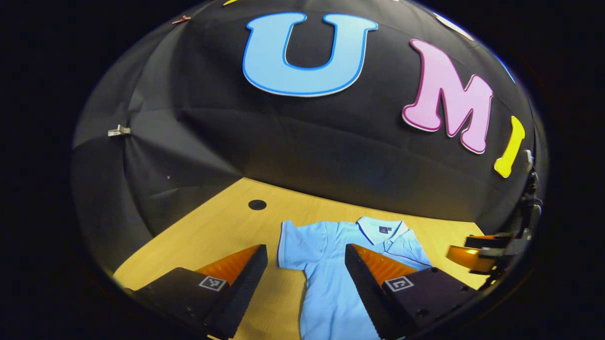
- The wooden table @ (223, 232) is further than the light blue polo shirt @ (332, 271) by how much?
- 55mm
- Do you think the spot at (213, 123) or the spot at (406, 140) is closer to the camera?
- The spot at (406, 140)
- What's the depth to the spot at (319, 284)?
- 206mm
- Of the spot at (281, 255) and the spot at (407, 186), which lies nearer to the camera?
- The spot at (281, 255)
